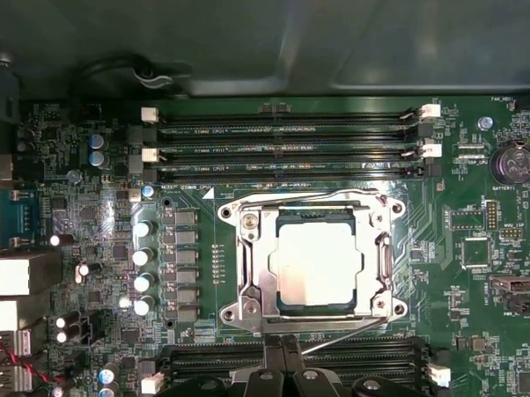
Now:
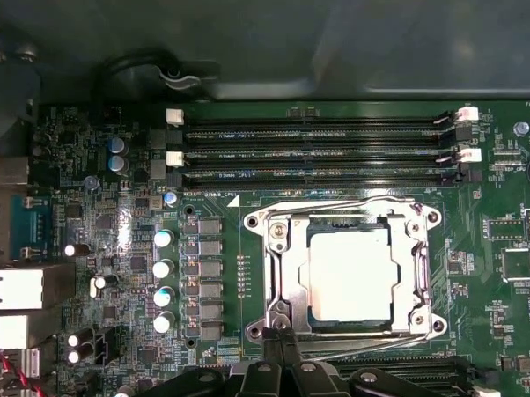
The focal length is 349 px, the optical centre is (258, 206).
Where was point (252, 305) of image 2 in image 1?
[225, 290]
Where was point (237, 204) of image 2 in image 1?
[211, 196]
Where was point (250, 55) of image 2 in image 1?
[217, 57]
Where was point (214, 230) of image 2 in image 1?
[189, 221]
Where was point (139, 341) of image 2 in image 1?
[122, 322]
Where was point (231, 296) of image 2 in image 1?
[206, 281]
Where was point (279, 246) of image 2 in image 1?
[251, 236]
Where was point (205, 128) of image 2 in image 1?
[181, 124]
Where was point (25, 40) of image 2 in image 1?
[1, 50]
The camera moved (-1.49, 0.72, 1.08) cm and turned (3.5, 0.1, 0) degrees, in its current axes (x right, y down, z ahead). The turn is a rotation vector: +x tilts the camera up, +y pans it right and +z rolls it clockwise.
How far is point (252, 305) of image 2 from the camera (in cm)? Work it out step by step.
Same point in image 1: (225, 290)
Lens distortion: small
Corrected for the turn = (225, 290) rotated by (-3.5, -0.1, 0) degrees = (224, 313)
Parallax in x = 224 - 252 = -28 px
Pixels from centre = 224 - 258 = -34 px
Depth = (focal length * move right - pixels from centre * move ahead) / parallax = (349 * (-1.49) - (-34) * 1.08) / (-28) = (-520.01 - (-36.72)) / (-28) = -483.29 / (-28) = 17.3 cm
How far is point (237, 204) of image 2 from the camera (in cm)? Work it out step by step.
Same point in image 1: (211, 196)
Lens distortion: small
Corrected for the turn = (211, 196) rotated by (-3.5, -0.1, 0) degrees = (210, 217)
Parallax in x = 210 - 237 = -27 px
Pixels from centre = 210 - 258 = -48 px
Depth = (focal length * move right - pixels from centre * move ahead) / parallax = (349 * (-1.49) - (-48) * 1.08) / (-27) = (-520.01 - (-51.84)) / (-27) = -468.17 / (-27) = 17.3 cm
